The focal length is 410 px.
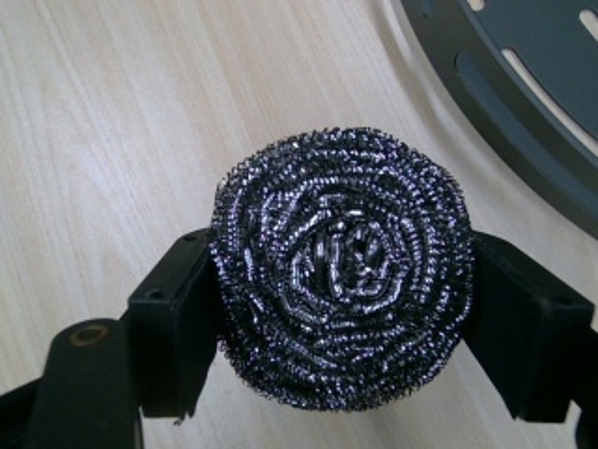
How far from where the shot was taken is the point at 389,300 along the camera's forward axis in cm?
8.0

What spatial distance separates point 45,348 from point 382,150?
0.171 meters

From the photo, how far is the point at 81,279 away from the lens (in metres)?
0.177

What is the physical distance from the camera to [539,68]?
17.8cm

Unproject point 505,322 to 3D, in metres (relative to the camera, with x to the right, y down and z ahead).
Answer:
(0.039, 0.018, 0.076)

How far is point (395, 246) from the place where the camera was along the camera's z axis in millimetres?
80

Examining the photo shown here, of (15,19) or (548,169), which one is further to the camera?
(15,19)

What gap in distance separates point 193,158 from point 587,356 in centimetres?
15.7

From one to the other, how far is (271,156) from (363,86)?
11.4 centimetres

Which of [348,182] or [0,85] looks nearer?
[348,182]

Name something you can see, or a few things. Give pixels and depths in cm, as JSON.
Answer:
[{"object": "round steel-wool scouring ball", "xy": [342, 268], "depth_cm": 7.9}]

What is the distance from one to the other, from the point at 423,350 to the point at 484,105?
12.3 cm

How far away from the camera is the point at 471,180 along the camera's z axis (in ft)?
0.576

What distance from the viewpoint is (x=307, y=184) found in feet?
0.265

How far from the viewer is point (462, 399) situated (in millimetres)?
168

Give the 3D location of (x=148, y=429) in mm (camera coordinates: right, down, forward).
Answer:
(-63, 86, 170)

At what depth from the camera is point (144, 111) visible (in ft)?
0.600

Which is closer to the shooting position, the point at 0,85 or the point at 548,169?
the point at 548,169
